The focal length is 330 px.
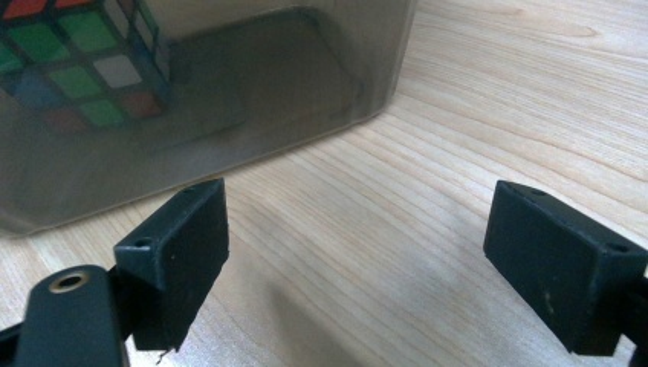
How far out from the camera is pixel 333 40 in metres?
0.118

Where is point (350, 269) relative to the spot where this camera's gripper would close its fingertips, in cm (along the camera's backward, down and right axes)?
(-0.9, 2.5, 0.1)

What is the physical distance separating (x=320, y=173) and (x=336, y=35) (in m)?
0.057

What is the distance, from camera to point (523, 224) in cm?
8.1

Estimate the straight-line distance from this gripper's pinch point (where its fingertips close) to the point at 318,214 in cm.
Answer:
2.6

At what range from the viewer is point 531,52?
0.184m

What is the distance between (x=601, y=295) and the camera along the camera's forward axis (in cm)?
6.2

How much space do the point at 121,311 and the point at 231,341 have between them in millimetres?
58

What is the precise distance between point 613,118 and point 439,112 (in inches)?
3.06

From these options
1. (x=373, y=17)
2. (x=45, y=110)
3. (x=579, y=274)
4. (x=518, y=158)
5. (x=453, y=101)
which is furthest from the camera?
(x=453, y=101)

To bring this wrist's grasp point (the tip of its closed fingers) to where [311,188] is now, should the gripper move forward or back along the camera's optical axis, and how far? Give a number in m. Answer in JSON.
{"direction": "forward", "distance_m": 0.031}

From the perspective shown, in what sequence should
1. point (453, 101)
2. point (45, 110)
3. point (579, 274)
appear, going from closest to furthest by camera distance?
point (579, 274)
point (45, 110)
point (453, 101)

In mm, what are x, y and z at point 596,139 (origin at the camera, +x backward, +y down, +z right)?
(-145, -19, 121)

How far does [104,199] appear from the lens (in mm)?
135

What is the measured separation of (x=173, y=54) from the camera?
0.099 m

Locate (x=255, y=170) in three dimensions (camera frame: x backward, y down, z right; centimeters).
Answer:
(-15.1, -0.6, -3.1)

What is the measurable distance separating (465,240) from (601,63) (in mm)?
135

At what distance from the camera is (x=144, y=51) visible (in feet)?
0.310

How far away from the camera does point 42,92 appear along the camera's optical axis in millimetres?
93

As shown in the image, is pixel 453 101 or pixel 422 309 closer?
pixel 422 309

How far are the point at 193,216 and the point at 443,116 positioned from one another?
0.425 ft

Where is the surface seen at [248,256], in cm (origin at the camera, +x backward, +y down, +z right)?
(-12.7, 2.8, -2.9)

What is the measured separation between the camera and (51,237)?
13.9 centimetres

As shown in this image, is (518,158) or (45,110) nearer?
(45,110)

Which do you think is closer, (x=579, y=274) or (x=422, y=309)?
(x=579, y=274)

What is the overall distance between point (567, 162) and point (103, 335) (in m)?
0.167

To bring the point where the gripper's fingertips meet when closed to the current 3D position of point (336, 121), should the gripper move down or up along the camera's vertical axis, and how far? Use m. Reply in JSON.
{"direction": "up", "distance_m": 0.035}
